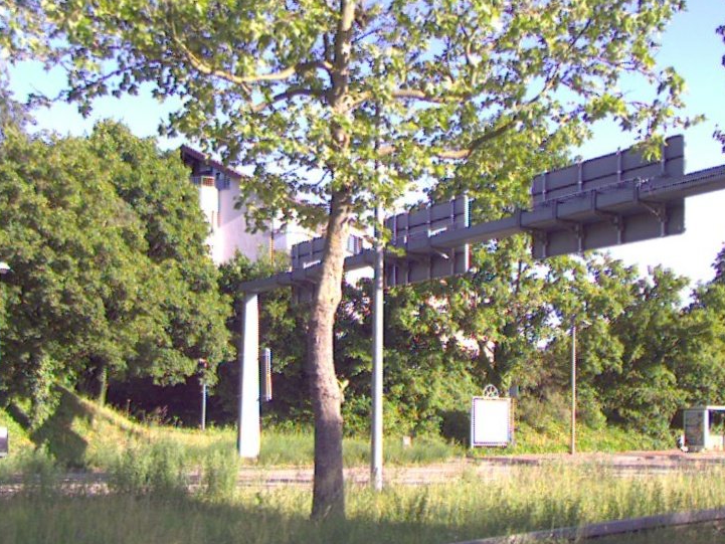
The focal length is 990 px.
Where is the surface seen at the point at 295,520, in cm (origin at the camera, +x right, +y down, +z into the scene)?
(-72, 255, 1039)

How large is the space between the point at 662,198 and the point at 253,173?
40.7 ft

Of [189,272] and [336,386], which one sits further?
[189,272]

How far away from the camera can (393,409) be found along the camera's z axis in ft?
144

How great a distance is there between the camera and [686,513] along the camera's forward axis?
9622mm

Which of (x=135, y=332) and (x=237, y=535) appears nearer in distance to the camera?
(x=237, y=535)

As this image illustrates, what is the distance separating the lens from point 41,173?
33754 mm

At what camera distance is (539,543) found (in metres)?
7.96

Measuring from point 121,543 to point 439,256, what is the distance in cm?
2152

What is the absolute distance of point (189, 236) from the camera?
44.2m

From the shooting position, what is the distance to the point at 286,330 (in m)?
49.5

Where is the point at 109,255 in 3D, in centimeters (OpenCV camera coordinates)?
(-844, -53, 3261)

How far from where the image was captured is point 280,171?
42.2 feet

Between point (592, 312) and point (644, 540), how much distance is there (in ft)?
148

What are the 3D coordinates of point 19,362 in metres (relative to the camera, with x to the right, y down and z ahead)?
(-13.31, 3.32, 37.21)

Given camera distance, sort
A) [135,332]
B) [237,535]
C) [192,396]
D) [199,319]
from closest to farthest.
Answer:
[237,535]
[135,332]
[199,319]
[192,396]

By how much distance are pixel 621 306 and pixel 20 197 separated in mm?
34465

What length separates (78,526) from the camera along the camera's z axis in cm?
842

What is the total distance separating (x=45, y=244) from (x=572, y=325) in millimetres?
31435

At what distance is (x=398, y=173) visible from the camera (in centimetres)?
1113

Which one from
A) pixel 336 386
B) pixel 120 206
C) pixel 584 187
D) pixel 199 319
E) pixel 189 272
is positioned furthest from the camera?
pixel 189 272

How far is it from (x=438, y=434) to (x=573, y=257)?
32.6 feet

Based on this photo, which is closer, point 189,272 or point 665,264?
point 189,272
